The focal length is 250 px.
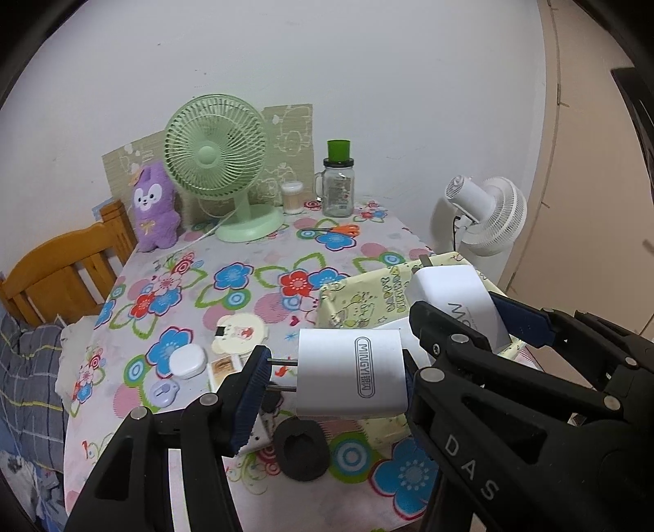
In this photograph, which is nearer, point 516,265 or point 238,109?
point 238,109

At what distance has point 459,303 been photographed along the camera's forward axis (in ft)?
0.389

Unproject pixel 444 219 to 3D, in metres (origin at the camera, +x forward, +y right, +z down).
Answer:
(0.883, 0.445, -0.258)

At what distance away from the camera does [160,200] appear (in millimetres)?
477

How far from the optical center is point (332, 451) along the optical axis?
213 millimetres

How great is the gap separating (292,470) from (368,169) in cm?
73.5

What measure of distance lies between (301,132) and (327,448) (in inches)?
26.34

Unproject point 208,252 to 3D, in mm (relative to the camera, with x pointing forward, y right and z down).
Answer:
(502, -265, -74)

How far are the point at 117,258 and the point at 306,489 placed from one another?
81.0 centimetres

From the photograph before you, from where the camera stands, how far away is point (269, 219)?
560 millimetres

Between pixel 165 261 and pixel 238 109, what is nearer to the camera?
pixel 238 109

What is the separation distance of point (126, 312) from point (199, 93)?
1.732 ft

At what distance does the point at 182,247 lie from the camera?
1.726 feet

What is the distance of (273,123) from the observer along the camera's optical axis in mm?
532

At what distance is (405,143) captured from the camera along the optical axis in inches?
25.75

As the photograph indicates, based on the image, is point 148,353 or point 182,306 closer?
point 148,353

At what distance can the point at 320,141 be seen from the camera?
1.959ft

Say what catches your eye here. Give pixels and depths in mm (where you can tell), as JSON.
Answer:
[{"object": "round cream case", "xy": [241, 334], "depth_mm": 322}, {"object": "black ring", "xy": [301, 452]}, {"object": "yellow patterned basket", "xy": [368, 295], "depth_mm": 284}, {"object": "green fan", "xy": [217, 156], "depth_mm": 363}, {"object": "white case", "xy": [187, 360], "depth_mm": 277}, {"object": "white charger marked MINGYI", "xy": [352, 379], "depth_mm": 95}]
